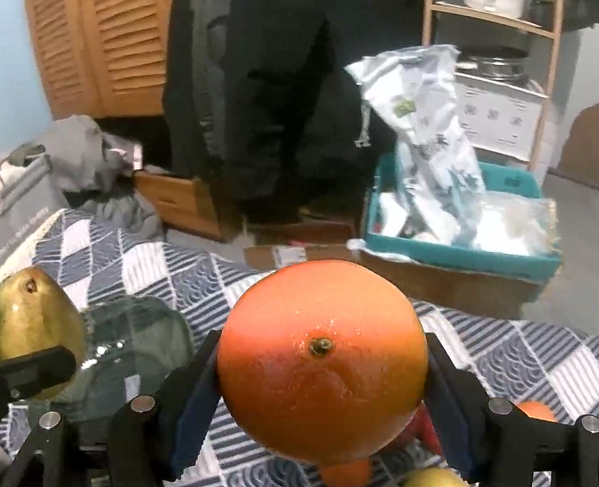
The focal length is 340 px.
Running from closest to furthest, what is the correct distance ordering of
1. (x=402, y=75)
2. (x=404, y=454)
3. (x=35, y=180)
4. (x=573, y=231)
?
(x=404, y=454)
(x=402, y=75)
(x=35, y=180)
(x=573, y=231)

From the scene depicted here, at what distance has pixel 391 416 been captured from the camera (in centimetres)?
8.1

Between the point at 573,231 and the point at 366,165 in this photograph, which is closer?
the point at 366,165

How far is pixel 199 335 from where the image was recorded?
0.396 metres

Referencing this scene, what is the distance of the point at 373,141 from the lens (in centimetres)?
60.0

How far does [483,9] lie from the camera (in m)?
0.521

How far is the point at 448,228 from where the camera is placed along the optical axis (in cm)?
54.5

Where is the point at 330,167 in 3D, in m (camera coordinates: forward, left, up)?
(0.674, -0.061, 0.155)

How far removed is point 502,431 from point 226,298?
38.2 centimetres

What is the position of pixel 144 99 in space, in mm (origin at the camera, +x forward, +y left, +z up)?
(782, 418, 382)

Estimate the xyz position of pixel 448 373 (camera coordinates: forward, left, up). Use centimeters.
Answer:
(8.1, -4.0, -3.5)

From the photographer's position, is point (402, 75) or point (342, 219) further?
point (342, 219)

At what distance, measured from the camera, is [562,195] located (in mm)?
1173

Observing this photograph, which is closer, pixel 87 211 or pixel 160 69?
pixel 160 69

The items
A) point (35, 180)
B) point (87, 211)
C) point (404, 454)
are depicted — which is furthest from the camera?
point (87, 211)

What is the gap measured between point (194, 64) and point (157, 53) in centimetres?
20.1

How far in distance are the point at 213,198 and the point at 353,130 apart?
47.8cm

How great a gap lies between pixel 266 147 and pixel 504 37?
2.424 feet

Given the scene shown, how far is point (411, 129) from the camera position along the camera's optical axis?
0.494m

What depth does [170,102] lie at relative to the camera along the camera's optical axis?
663mm

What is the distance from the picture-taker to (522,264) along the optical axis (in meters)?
0.466

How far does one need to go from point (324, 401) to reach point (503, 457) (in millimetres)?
45

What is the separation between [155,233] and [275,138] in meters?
0.611
